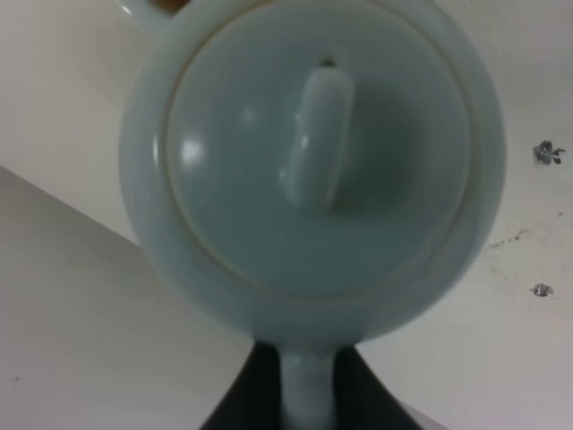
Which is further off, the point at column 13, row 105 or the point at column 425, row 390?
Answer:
point at column 425, row 390
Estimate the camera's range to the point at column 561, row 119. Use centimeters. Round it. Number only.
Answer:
21
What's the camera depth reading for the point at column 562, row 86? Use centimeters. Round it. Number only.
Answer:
20
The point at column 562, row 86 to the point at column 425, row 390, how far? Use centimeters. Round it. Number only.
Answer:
30
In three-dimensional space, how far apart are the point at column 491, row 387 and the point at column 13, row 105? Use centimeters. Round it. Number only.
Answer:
37
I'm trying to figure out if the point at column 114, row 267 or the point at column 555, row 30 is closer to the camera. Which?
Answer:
point at column 555, row 30
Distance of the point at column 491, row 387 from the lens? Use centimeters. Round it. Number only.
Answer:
39
